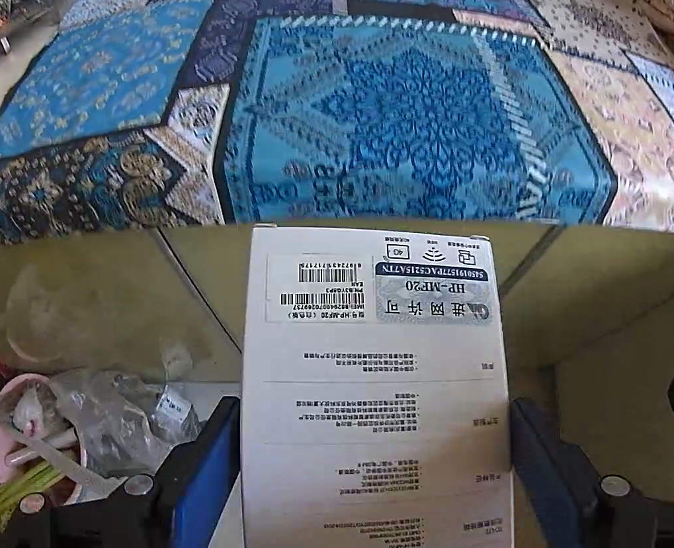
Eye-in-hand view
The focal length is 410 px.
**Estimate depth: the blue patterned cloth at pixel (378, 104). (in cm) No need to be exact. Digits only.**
24

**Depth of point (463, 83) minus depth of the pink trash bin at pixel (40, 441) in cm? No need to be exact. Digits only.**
-40

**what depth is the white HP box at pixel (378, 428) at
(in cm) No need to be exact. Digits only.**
10

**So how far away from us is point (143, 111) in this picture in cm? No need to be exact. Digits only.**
24

